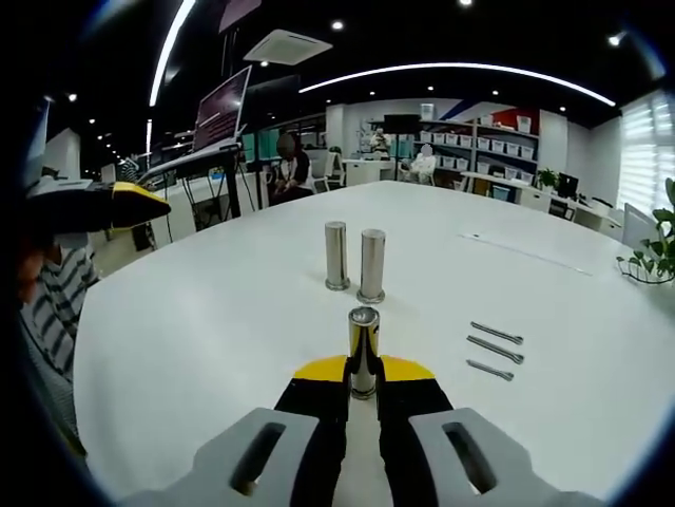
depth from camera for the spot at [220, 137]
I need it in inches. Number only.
19
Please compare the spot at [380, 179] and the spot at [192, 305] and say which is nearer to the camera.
spot at [192, 305]
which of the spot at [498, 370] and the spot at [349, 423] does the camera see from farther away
spot at [498, 370]
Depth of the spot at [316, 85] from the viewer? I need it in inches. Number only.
142
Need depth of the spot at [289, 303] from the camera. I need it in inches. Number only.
8
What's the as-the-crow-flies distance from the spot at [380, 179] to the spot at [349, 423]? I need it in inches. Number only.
145
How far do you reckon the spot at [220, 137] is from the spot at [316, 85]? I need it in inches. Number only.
179
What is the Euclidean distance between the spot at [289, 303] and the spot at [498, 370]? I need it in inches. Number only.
7
